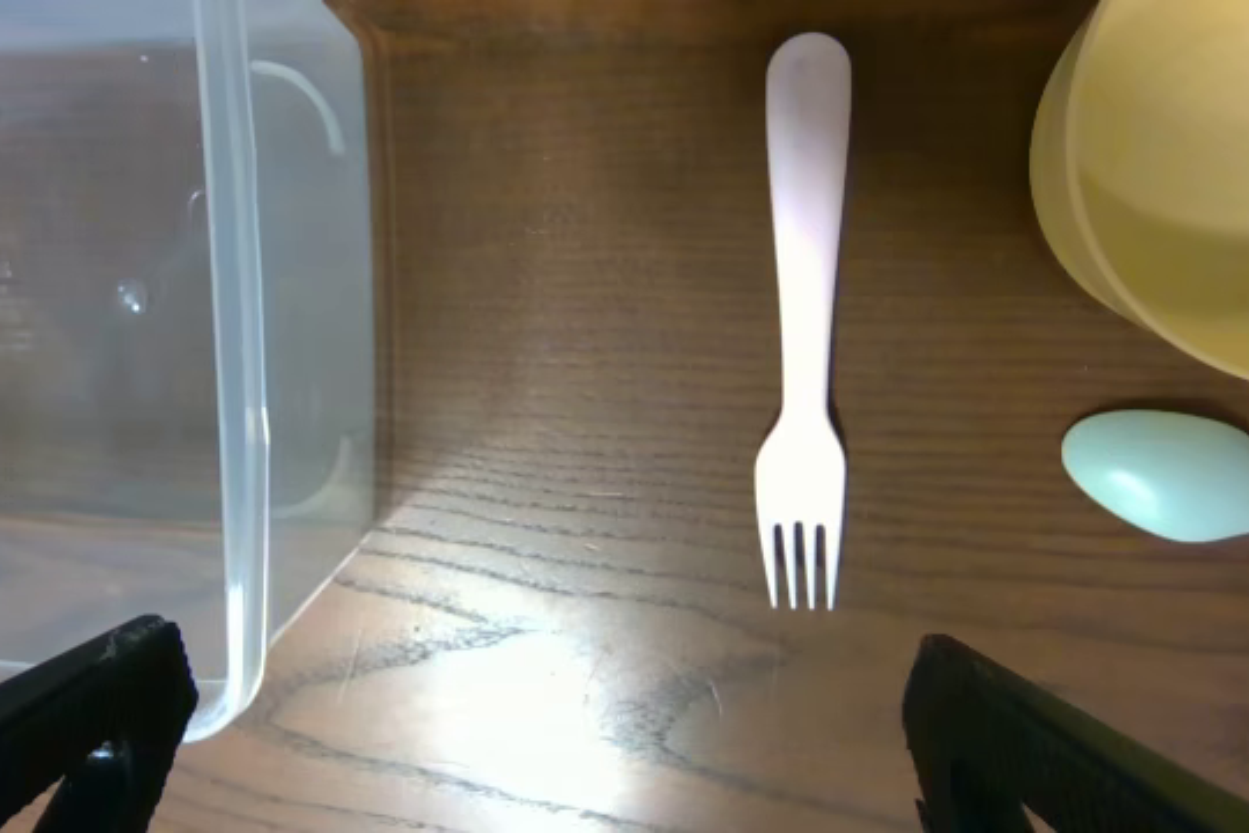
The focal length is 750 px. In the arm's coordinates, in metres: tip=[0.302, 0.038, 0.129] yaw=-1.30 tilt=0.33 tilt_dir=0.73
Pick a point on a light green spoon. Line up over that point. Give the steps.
Light green spoon: pixel (1173, 470)
Where the gripper would land: (609, 467)
Gap right in the image ~ 0.152 m
Gap up in the image ~ 0.006 m
Image right, in the arm's axes = (cos(yaw), sin(yaw)) = (cos(-1.30), sin(-1.30)) = (0.267, -0.964)
Image up, in the arm's axes = (-sin(yaw), cos(yaw)) = (0.964, 0.267)
Move = gap right * image right + gap up * image up = 0.152 * (0.267, -0.964) + 0.006 * (0.964, 0.267) = (0.046, -0.145) m
Target = tip + move = (0.302, 0.038) + (0.046, -0.145) = (0.348, -0.107) m
Distance to move = sqrt(0.046**2 + (-0.145)**2) = 0.152 m
Lined up before moving (within 0.02 m)? 0.152 >= 0.02, so no
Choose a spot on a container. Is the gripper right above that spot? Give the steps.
Container: pixel (89, 269)
Where the gripper would land: (609, 467)
Gap right in the image ~ -0.178 m
Gap up in the image ~ 0.063 m
Image right, in the arm's axes = (cos(yaw), sin(yaw)) = (cos(-1.30), sin(-1.30)) = (0.267, -0.964)
Image up, in the arm's axes = (-sin(yaw), cos(yaw)) = (0.964, 0.267)
Move = gap right * image right + gap up * image up = -0.178 * (0.267, -0.964) + 0.063 * (0.964, 0.267) = (0.013, 0.188) m
Target = tip + move = (0.302, 0.038) + (0.013, 0.188) = (0.315, 0.226) m
Distance to move = sqrt(0.013**2 + 0.188**2) = 0.188 m
Lined up (within 0.02 m)? 0.188 >= 0.02, so no
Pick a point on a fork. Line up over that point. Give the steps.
Fork: pixel (808, 84)
Where the gripper would land: (609, 467)
Gap right in the image ~ 0.054 m
Gap up in the image ~ 0.111 m
Image right, in the arm's axes = (cos(yaw), sin(yaw)) = (cos(-1.30), sin(-1.30)) = (0.267, -0.964)
Image up, in the arm's axes = (-sin(yaw), cos(yaw)) = (0.964, 0.267)
Move = gap right * image right + gap up * image up = 0.054 * (0.267, -0.964) + 0.111 * (0.964, 0.267) = (0.121, -0.022) m
Target = tip + move = (0.302, 0.038) + (0.121, -0.022) = (0.423, 0.016) m
Distance to move = sqrt(0.121**2 + (-0.022)**2) = 0.123 m
Lined up before moving (within 0.02 m)? 0.123 >= 0.02, so no
